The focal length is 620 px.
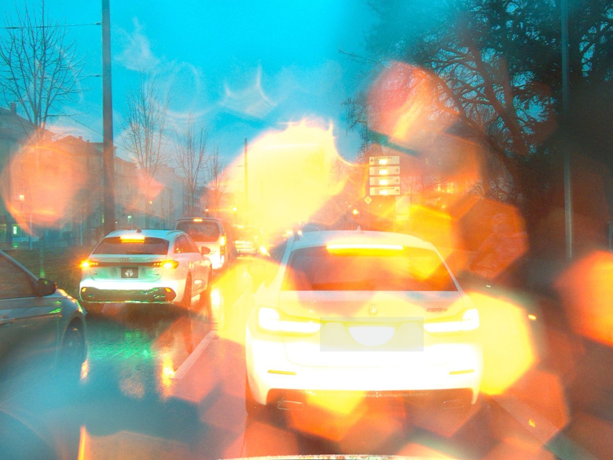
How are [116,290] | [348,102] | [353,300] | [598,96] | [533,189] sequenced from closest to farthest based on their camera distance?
[353,300] < [116,290] < [598,96] < [533,189] < [348,102]

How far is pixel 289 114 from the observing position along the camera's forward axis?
35.6 m

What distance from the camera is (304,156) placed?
36.0 meters

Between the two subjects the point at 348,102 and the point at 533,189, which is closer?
the point at 533,189

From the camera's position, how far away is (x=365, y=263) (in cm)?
429

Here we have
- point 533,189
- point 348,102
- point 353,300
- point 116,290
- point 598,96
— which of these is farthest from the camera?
point 348,102

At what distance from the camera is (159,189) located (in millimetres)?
10525

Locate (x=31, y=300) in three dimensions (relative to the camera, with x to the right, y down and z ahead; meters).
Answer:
(-2.17, 0.53, 4.91)

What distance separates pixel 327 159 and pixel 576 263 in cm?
2462

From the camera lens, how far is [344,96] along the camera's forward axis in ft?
116

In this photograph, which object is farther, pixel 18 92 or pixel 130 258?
pixel 18 92

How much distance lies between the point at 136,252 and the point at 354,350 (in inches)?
277

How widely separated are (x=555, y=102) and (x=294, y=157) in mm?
22487

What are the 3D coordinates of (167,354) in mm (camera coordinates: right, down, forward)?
(-2341, 2000, 10443)

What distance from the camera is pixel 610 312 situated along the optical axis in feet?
30.9

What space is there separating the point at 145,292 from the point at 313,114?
26.4m

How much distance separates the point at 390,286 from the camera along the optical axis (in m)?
4.25

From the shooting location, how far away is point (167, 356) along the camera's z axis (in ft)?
34.4

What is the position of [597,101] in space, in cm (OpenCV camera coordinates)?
(660, -278, 1391)

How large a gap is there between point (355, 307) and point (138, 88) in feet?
70.4

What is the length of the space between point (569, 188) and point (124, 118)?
16.3 metres

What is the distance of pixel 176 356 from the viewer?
1055 centimetres

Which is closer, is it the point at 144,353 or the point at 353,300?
the point at 353,300
